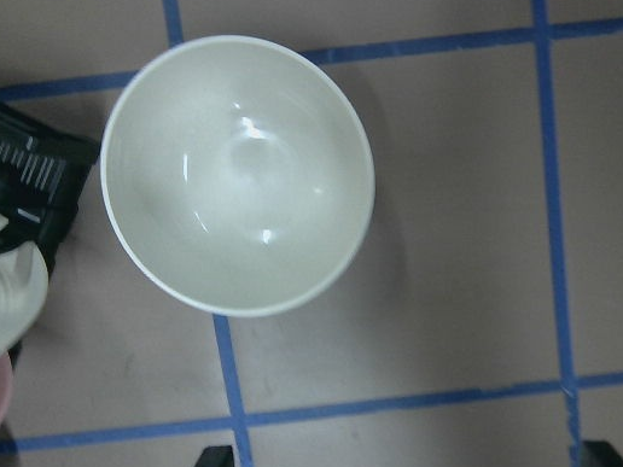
Operator: I'm curious how wide the bowl @ (239,176) is. Roughly is fine.
Robot: ~151 millimeters
